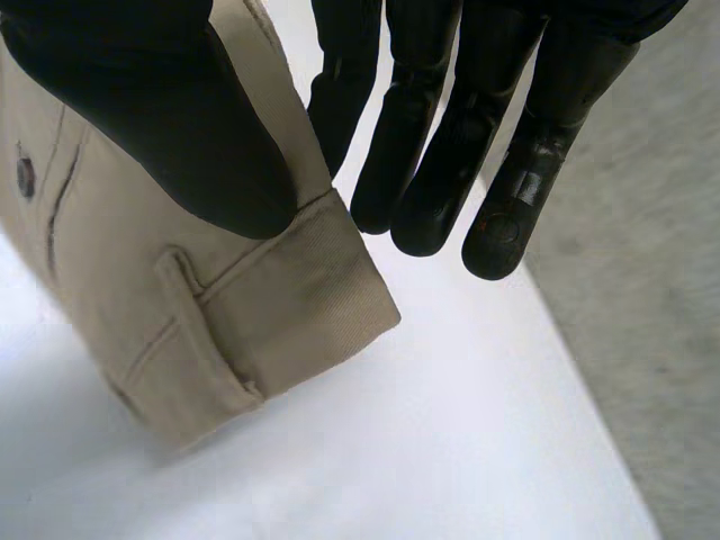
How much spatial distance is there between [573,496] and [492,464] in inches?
6.16

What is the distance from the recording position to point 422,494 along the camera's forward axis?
35.6 centimetres

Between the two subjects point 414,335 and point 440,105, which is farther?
point 440,105

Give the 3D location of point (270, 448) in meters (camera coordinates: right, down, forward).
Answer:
(-0.056, 0.119, 0.288)

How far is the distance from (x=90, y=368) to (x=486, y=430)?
361 millimetres

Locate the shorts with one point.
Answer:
(224, 315)

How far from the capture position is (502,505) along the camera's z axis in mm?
416

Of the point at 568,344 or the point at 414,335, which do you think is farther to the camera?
the point at 568,344

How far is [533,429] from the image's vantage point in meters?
0.51

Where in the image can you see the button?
(26, 174)

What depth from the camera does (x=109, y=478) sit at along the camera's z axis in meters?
0.23

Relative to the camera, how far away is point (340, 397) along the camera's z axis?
340 millimetres

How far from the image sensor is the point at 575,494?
1.671ft

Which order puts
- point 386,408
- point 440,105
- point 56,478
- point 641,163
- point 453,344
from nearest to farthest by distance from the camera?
point 56,478
point 386,408
point 453,344
point 641,163
point 440,105

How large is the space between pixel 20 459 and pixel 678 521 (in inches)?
29.58

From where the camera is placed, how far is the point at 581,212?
0.62 m

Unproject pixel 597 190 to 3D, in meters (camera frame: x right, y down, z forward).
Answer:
(0.332, -0.104, 0.605)

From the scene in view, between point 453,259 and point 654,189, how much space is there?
0.28 m

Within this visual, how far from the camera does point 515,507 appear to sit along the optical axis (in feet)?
1.40
